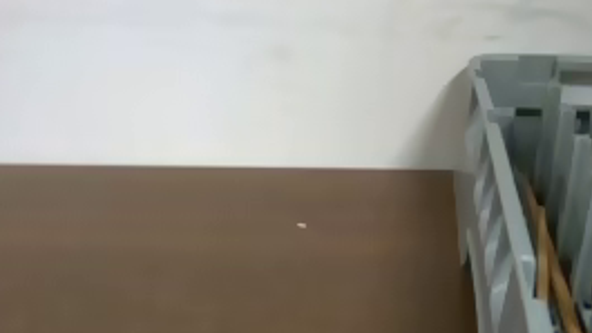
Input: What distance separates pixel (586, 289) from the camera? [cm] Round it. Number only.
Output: 39
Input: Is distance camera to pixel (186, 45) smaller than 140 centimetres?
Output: yes
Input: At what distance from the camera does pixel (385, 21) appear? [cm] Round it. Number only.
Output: 57
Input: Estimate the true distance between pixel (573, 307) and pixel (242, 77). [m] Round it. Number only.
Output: 0.33
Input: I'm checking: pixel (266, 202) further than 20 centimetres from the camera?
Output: yes
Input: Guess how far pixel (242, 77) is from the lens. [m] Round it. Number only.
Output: 0.61
